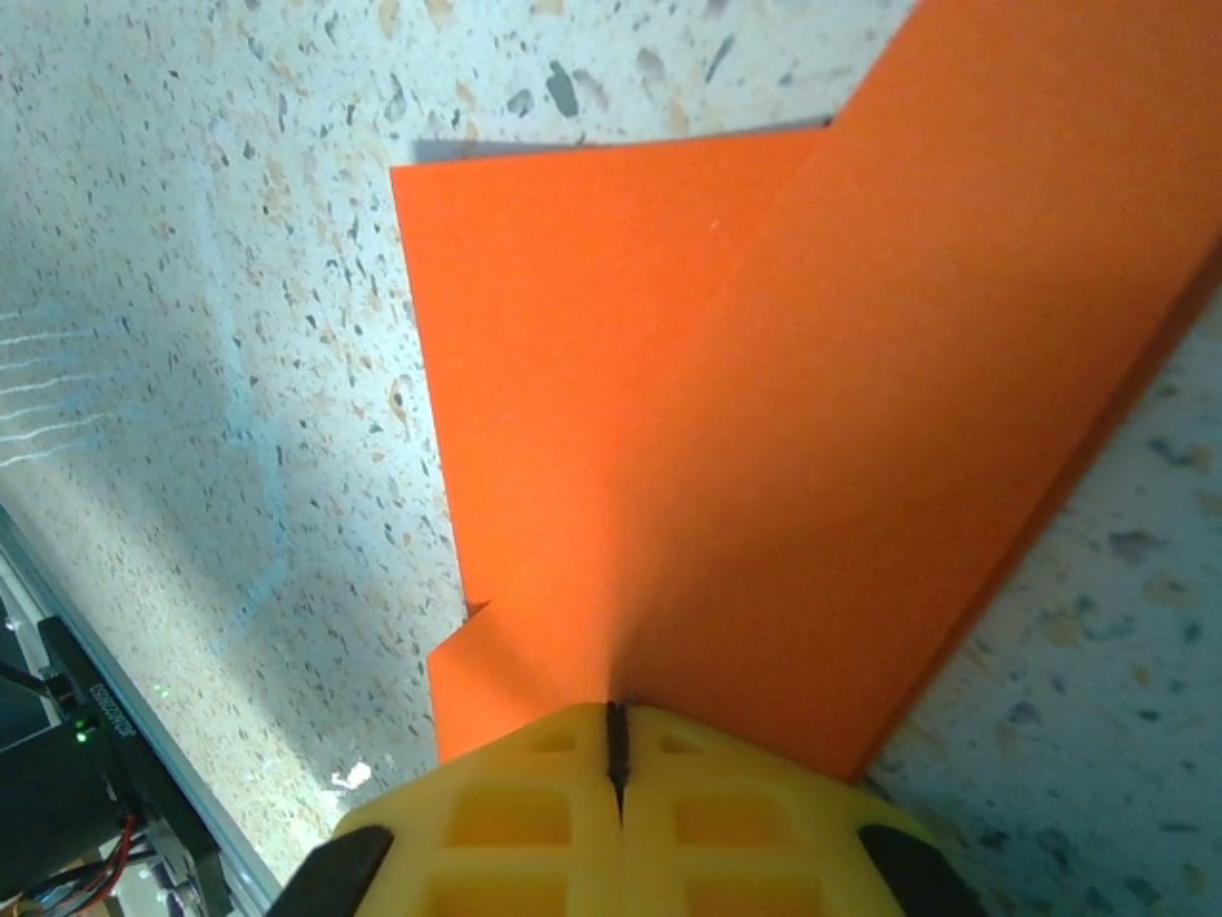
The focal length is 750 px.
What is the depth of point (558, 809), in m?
0.07
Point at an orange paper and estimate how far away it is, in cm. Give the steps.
Location: (770, 390)
Edges: (807, 132), (807, 763)
Span in pixels = 763 - 132 = 631 px
True span: about 5.8 cm
Distance = focal length * true span / span in pixels = 750 * 5.8 / 631 = 6.9 cm
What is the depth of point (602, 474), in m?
0.08
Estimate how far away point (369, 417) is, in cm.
11.3
